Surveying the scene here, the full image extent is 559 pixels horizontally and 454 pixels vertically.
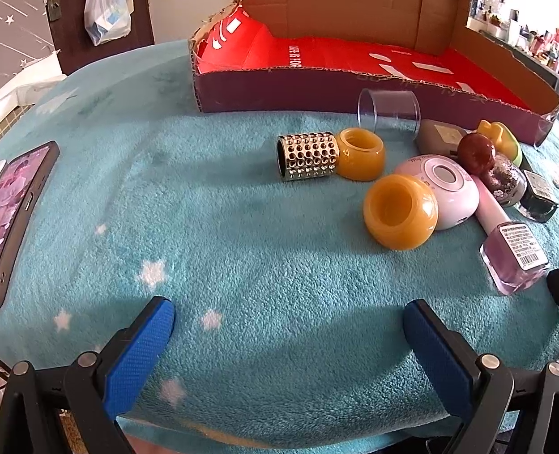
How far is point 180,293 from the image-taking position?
11.3 centimetres

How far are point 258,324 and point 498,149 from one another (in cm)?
19.0

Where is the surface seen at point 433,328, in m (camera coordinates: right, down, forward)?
(0.053, 0.036, 0.081)

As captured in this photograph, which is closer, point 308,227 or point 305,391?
point 305,391

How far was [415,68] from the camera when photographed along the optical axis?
0.30 m

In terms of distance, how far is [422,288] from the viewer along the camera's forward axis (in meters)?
0.11

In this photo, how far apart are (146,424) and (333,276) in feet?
0.35

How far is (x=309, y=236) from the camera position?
5.20 inches

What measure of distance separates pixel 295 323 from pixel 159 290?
0.06 metres

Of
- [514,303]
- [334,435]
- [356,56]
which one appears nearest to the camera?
[334,435]

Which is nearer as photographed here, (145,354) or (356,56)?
(145,354)

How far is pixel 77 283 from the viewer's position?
0.371 ft

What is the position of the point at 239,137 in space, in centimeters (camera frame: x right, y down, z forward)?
(-2.8, -6.2, 18.4)

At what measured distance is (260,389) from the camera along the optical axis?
8.9cm

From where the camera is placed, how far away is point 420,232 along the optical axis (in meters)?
0.11

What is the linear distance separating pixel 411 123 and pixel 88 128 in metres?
0.28

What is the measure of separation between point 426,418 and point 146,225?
16.2cm

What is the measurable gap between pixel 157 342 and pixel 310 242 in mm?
81

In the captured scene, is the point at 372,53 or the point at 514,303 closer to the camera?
the point at 514,303

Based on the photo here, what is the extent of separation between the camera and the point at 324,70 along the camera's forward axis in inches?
6.56

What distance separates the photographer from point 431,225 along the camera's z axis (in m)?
0.11

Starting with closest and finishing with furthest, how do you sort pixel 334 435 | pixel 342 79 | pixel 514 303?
pixel 334 435 → pixel 514 303 → pixel 342 79

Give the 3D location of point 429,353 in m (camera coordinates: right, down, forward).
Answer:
(0.052, 0.044, 0.079)
